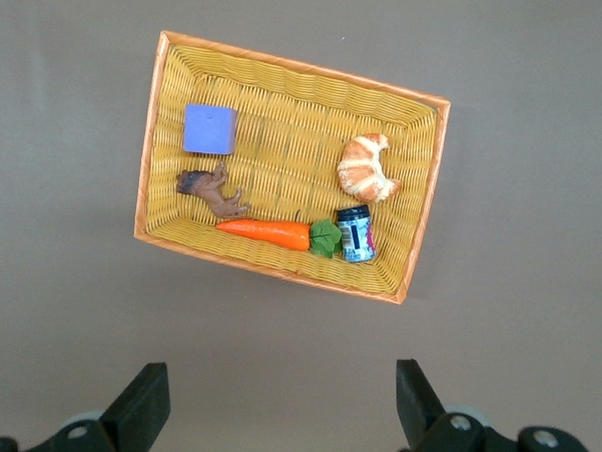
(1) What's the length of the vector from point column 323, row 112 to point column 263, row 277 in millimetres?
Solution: 263
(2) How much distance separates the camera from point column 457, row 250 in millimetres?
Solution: 582
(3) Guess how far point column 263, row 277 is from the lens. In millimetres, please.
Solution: 602
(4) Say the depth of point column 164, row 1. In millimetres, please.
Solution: 559
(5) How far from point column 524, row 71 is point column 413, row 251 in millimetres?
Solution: 305
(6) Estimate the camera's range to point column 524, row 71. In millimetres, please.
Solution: 543
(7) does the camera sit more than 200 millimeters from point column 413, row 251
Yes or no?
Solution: yes
